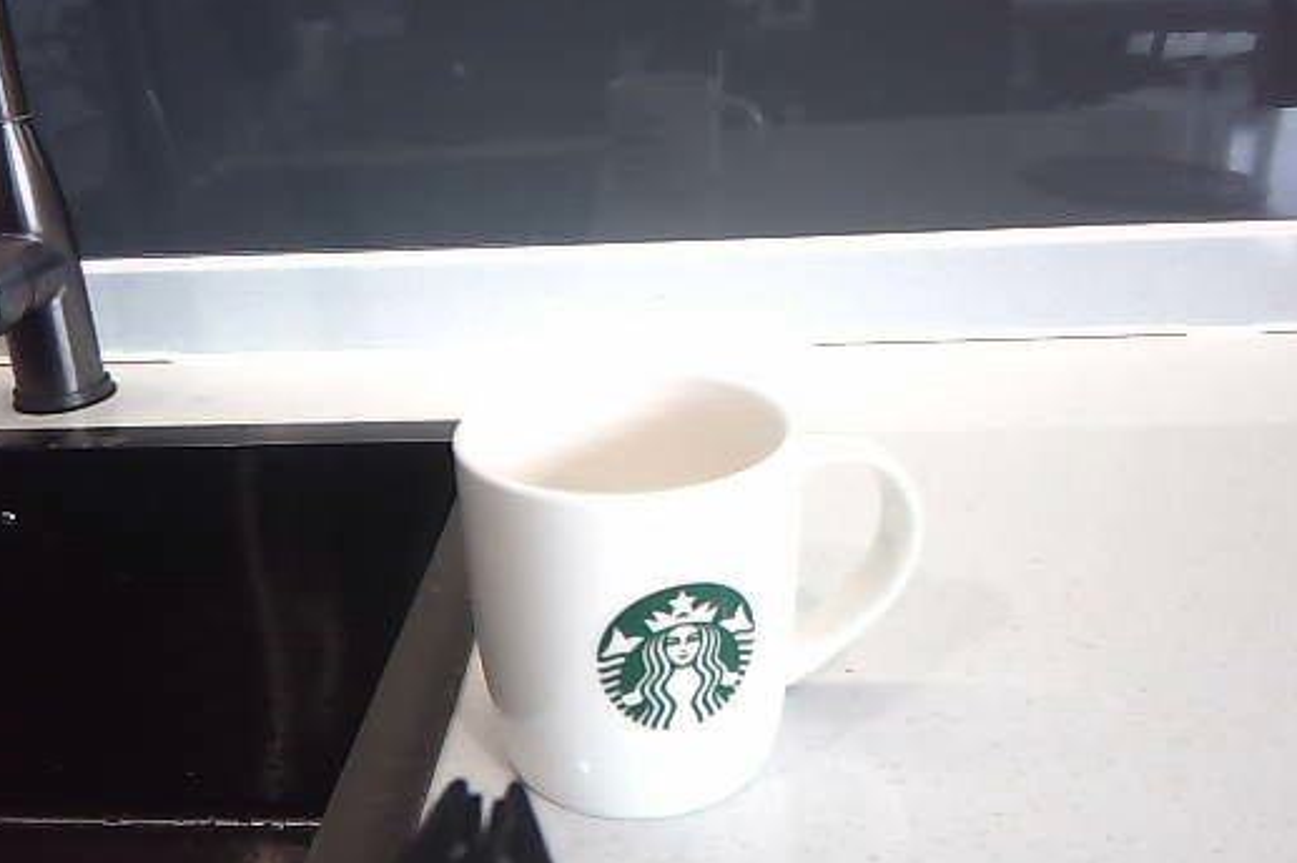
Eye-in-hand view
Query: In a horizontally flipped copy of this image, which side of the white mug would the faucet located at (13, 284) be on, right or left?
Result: right
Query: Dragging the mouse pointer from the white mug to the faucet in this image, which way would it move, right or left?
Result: left
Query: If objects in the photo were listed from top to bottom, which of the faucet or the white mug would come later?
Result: the white mug
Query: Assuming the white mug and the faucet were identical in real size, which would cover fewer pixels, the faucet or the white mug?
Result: the faucet
